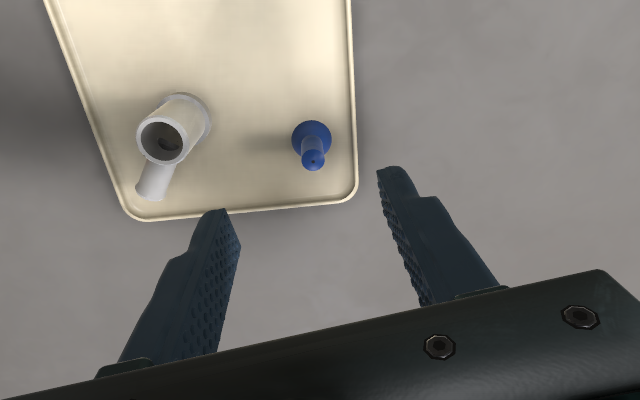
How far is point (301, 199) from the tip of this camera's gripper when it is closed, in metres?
0.11

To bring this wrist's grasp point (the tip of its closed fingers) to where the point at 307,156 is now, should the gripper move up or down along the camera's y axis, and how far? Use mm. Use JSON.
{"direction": "up", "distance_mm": 28}

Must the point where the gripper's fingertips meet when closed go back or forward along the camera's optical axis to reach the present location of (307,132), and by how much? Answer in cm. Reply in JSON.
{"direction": "forward", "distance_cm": 7.9}

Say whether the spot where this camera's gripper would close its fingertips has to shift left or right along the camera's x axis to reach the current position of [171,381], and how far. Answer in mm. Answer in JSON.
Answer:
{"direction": "left", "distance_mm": 19}

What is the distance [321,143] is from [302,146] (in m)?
0.01

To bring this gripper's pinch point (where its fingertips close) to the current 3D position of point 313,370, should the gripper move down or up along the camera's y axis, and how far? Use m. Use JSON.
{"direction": "down", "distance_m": 0.022}

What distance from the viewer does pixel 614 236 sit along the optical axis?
29.2 cm

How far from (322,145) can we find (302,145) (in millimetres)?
12

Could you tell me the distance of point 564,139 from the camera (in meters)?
0.25

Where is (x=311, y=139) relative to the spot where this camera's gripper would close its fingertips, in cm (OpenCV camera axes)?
(0.1, -4.0, 7.0)

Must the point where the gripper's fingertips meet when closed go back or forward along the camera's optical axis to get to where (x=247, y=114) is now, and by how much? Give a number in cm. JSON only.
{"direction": "forward", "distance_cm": 8.0}

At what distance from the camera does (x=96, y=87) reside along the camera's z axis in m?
0.22

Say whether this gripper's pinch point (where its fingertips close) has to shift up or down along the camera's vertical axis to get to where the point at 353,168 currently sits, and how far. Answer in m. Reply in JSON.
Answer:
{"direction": "up", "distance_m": 0.025}

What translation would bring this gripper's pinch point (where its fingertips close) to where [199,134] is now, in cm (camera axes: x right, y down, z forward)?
(-6.3, -4.1, 6.3)

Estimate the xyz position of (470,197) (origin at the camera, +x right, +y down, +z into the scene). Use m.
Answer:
(0.108, -0.002, 0.271)

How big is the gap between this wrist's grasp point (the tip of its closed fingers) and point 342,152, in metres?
0.10

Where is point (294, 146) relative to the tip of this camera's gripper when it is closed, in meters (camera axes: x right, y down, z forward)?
(-0.010, -0.038, 0.087)

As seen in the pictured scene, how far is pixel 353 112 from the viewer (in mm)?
229

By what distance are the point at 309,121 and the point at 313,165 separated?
0.04 meters

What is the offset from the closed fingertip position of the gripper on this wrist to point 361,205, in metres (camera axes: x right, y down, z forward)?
(0.035, 0.000, 0.117)
